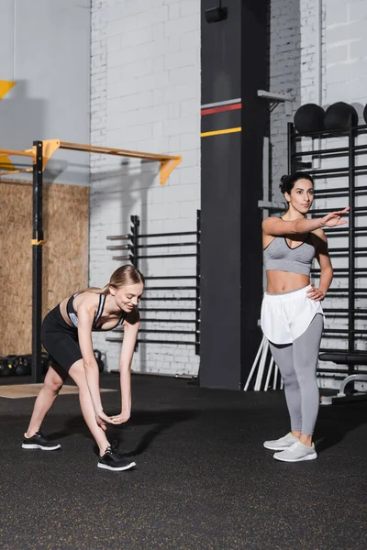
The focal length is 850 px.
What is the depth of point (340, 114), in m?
7.375
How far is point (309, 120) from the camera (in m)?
7.531
